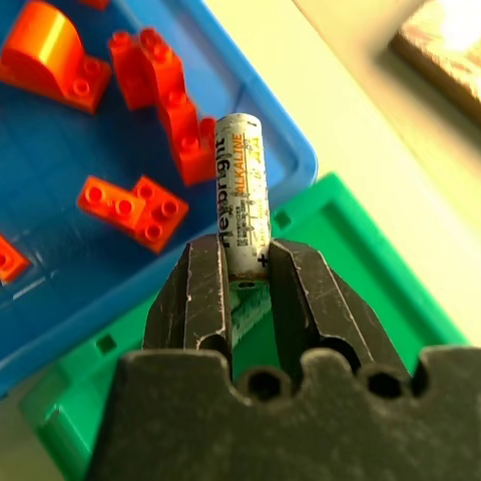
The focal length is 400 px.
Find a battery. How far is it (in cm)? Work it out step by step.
Position in the image: (239, 195)
Edge pixels: (218, 198), (268, 196)
Apparent size = sqrt((268 - 218)^2 + (198 - 196)^2) = 50 px
Physical size: about 1.5 cm
Depth = focal length * physical size / apparent size = 400 * 1.5 / 50 = 12.0 cm
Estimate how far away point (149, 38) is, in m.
0.198
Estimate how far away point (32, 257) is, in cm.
21.1
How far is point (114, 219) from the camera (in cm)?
18.8
